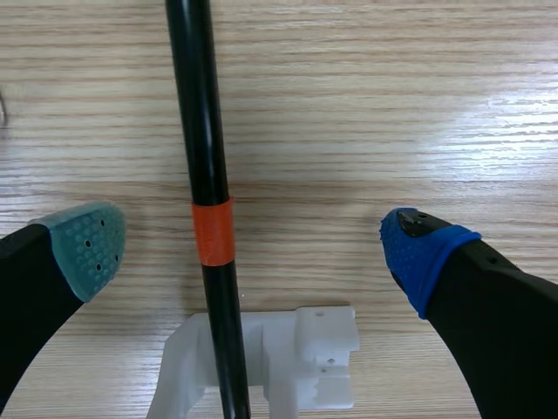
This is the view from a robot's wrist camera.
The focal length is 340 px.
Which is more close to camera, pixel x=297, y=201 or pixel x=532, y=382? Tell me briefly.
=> Between pixel x=297, y=201 and pixel x=532, y=382, the one more in the foreground is pixel x=532, y=382.
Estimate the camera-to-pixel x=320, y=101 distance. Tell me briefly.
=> The depth of pixel x=320, y=101 is 4.8 inches.
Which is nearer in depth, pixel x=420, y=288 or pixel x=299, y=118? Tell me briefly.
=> Pixel x=420, y=288 and pixel x=299, y=118 differ in depth, and the closer of them is pixel x=420, y=288.
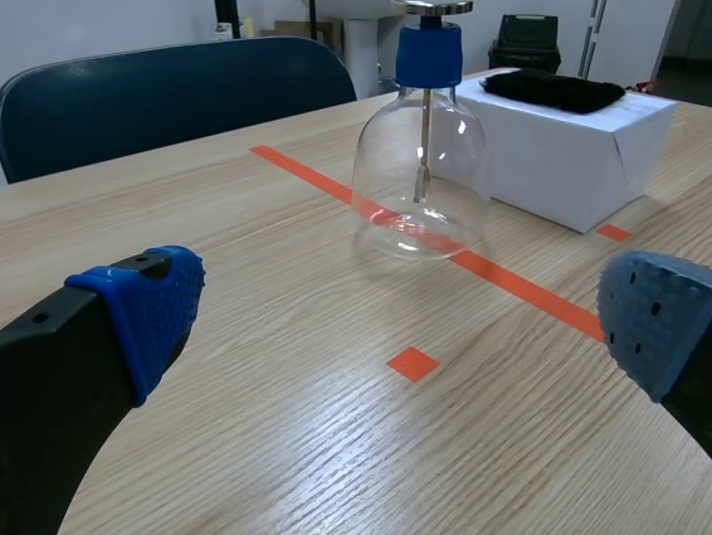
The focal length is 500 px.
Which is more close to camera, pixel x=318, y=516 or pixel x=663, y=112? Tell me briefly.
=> Between pixel x=318, y=516 and pixel x=663, y=112, the one more in the foreground is pixel x=318, y=516.
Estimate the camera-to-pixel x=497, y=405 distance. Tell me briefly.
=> The depth of pixel x=497, y=405 is 9.2 inches.
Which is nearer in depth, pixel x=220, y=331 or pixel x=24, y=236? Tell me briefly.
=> Pixel x=220, y=331 and pixel x=24, y=236 differ in depth, and the closer of them is pixel x=220, y=331.
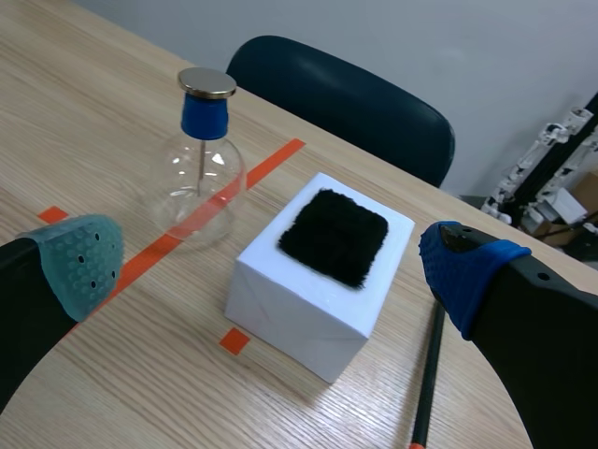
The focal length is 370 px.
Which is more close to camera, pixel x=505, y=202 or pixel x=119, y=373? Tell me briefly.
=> Between pixel x=505, y=202 and pixel x=119, y=373, the one more in the foreground is pixel x=119, y=373.
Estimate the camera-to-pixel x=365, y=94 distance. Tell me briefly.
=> The depth of pixel x=365, y=94 is 24.6 inches.
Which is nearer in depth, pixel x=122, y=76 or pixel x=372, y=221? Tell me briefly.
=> Pixel x=122, y=76 and pixel x=372, y=221 differ in depth, and the closer of them is pixel x=372, y=221.
